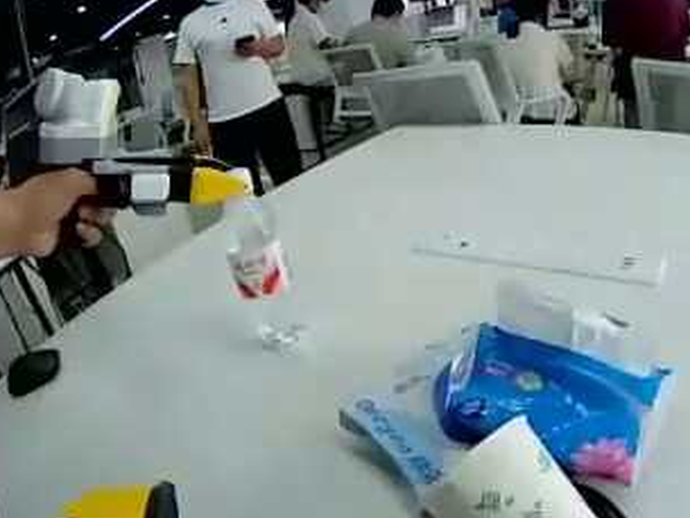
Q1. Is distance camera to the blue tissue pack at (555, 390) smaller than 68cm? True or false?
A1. true

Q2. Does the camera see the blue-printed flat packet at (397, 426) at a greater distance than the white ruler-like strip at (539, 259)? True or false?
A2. false

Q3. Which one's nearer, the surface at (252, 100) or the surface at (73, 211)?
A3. surface at (73, 211)

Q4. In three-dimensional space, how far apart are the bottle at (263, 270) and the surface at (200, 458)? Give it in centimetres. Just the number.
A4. 18.1

